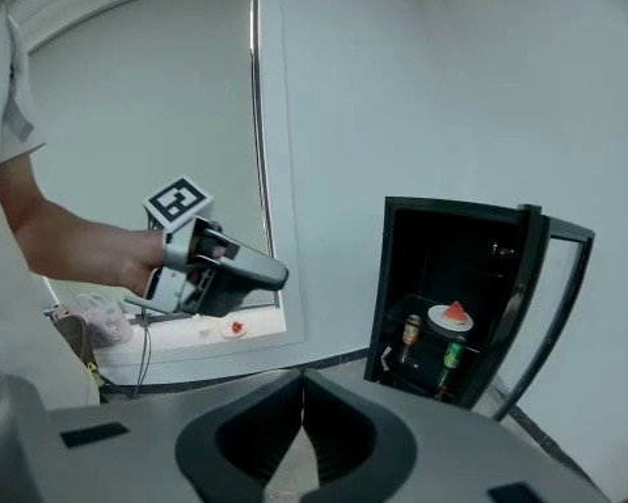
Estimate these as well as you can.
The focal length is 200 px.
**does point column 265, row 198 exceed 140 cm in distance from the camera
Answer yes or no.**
no

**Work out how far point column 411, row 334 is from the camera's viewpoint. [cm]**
About 72.0 cm.

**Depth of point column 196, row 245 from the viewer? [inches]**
I'd say 7.5 in.

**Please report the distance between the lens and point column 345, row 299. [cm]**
I'd estimate 104.7 cm.

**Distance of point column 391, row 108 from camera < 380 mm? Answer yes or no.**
no

